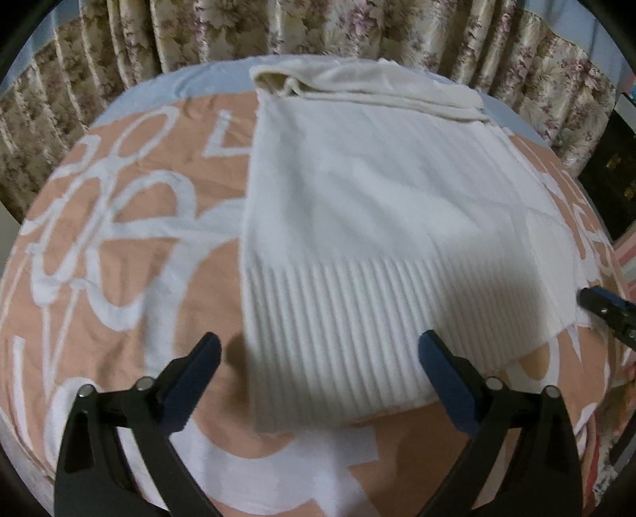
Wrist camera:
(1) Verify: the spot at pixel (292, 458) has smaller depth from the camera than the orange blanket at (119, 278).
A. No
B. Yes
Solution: B
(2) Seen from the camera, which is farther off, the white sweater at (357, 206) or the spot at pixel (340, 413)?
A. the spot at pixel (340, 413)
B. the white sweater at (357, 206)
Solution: B
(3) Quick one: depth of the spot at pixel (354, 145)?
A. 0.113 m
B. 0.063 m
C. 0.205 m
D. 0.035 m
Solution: C
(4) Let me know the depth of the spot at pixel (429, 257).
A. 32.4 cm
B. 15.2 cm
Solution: B
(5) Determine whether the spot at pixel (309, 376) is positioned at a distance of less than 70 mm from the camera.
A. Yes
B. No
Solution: B
